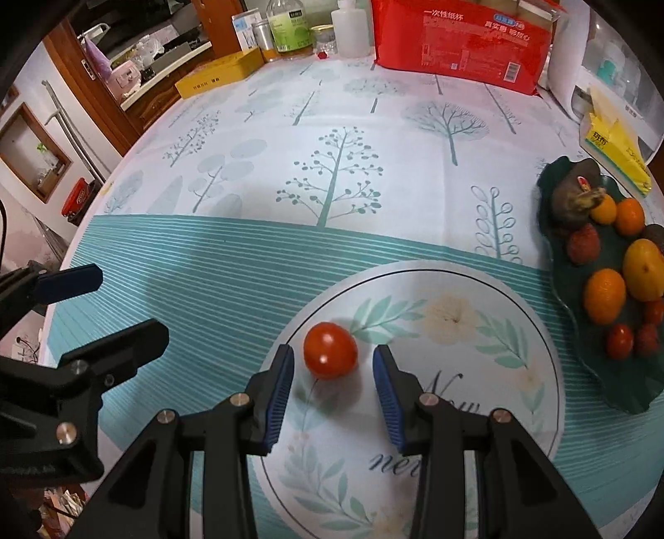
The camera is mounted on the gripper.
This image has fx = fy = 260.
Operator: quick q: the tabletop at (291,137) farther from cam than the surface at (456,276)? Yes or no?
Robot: Yes.
